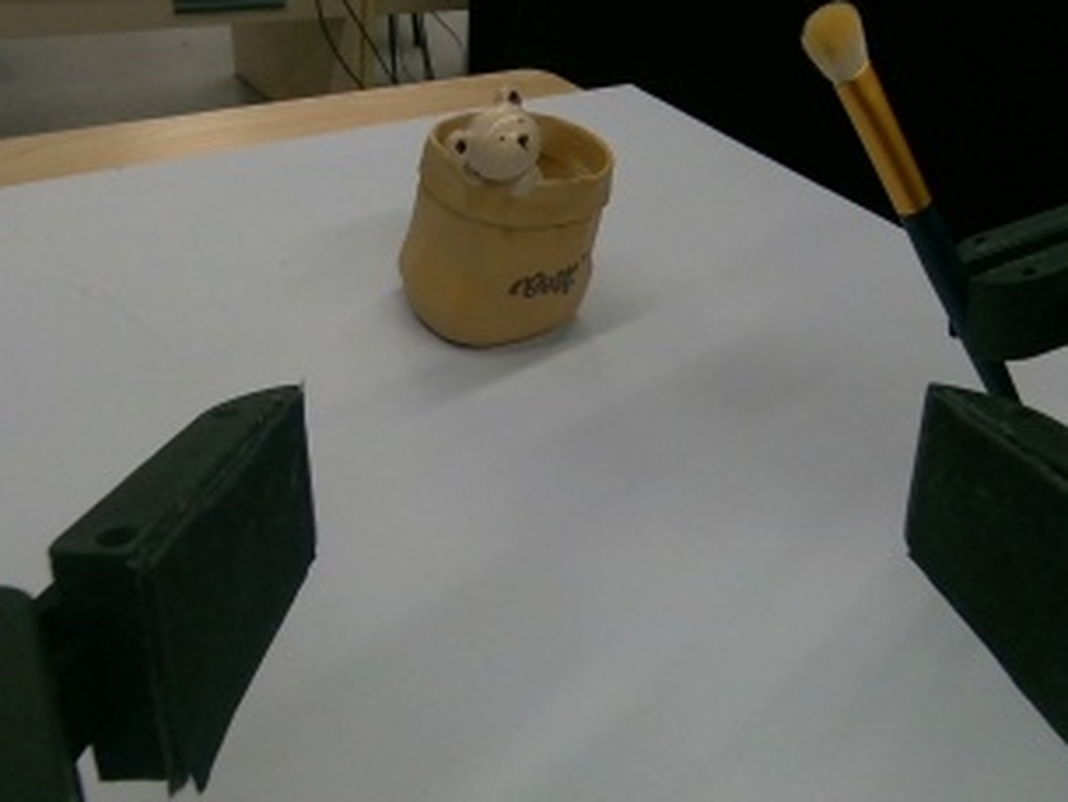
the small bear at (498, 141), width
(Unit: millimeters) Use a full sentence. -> The span of the small bear at (498, 141) from edge to edge is 30 mm.
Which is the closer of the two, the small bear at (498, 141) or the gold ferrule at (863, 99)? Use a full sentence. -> From the camera's viewpoint, the closer of the small bear at (498, 141) and the gold ferrule at (863, 99) is the gold ferrule.
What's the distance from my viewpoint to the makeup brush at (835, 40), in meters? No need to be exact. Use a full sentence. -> The makeup brush at (835, 40) sits 0.15 m from the camera.
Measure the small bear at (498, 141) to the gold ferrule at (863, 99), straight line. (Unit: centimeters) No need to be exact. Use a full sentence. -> A string stretched from the small bear at (498, 141) to the gold ferrule at (863, 99) would measure 14 cm.
